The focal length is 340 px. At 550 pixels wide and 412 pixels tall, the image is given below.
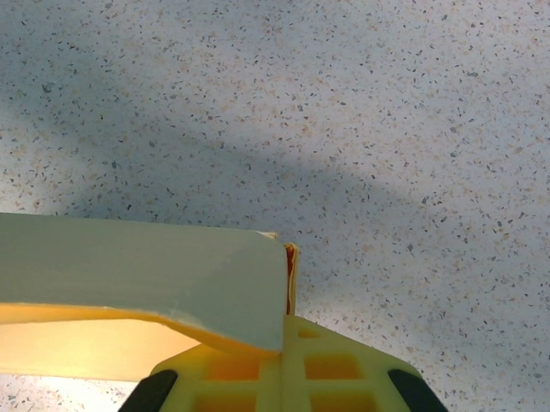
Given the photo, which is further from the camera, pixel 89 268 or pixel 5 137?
pixel 5 137

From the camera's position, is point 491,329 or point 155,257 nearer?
point 155,257

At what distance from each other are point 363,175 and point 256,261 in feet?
0.468

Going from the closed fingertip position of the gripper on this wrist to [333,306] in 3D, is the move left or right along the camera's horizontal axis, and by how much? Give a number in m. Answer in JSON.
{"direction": "right", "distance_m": 0.032}

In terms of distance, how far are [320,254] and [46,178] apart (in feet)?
0.578

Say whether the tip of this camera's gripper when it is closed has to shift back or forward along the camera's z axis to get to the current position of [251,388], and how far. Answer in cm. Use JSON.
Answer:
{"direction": "back", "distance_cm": 3.4}

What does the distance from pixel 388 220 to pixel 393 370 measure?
0.499 feet

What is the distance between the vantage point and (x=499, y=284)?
0.199m

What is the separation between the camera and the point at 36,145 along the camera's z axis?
21.2cm

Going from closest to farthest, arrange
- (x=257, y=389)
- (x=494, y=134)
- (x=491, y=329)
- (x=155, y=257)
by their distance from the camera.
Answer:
(x=257, y=389), (x=155, y=257), (x=491, y=329), (x=494, y=134)

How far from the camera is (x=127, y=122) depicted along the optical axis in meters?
0.216

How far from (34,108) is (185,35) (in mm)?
110

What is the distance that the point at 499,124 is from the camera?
0.720 ft

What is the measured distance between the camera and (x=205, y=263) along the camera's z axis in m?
0.079

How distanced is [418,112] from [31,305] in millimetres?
227

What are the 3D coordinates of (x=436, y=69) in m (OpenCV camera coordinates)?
(0.109, -0.095, 0.227)

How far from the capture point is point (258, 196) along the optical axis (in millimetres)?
208

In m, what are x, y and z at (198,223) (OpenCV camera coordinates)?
(-0.047, 0.009, 0.204)

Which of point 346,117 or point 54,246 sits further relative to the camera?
point 346,117

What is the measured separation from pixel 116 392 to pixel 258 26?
0.806 ft

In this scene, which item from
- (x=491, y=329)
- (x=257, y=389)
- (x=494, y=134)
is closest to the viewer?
(x=257, y=389)

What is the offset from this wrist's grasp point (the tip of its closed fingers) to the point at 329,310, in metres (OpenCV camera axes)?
(0.029, 0.024, 0.102)

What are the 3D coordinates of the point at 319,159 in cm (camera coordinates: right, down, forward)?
(2.7, -3.2, 21.3)

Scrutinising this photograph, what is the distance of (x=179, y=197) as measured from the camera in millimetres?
207

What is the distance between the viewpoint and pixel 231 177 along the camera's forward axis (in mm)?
210

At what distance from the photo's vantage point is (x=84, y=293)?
6.6cm

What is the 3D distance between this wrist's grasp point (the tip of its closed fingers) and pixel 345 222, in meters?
0.122
